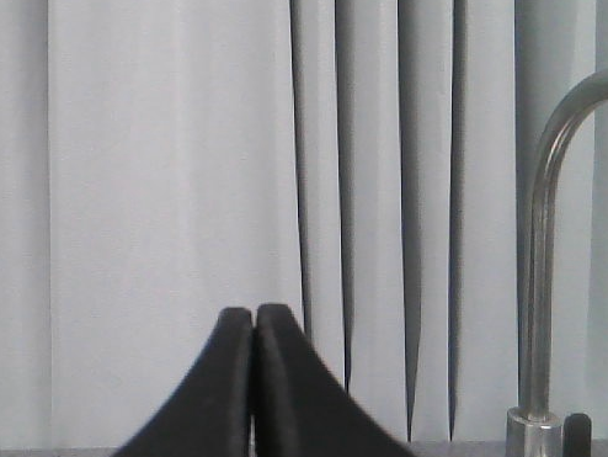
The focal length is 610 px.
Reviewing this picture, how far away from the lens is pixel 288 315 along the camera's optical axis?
0.369 ft

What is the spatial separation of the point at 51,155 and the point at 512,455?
1.678ft

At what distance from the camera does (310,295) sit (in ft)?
2.176

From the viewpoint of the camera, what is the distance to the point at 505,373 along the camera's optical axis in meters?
0.699

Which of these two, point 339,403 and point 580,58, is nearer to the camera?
point 339,403

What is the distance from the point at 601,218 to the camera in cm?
70.7

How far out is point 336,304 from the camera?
66.6cm

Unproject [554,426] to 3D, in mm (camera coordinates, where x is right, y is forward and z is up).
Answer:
(208, 545, -165)

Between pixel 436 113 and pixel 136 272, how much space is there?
1.166 feet

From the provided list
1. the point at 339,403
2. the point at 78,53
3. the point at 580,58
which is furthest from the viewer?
the point at 580,58

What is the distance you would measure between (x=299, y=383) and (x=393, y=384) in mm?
621

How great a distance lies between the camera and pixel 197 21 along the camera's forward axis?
0.601m

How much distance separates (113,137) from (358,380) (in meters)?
0.367

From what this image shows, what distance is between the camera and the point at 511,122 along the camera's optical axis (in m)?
0.659

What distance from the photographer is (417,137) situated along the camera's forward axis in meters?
0.653

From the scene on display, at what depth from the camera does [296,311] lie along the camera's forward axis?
65.7cm

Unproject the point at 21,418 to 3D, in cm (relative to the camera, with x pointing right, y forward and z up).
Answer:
(-29.5, 63.0, -19.8)

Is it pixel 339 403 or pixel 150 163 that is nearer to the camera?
pixel 339 403

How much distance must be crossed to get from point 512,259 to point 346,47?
11.37 inches

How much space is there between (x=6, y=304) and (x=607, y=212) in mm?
652

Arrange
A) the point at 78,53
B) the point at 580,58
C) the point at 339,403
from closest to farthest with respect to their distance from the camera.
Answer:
the point at 339,403 < the point at 78,53 < the point at 580,58

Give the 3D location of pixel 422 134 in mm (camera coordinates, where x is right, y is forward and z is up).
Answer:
(125, 652, 99)
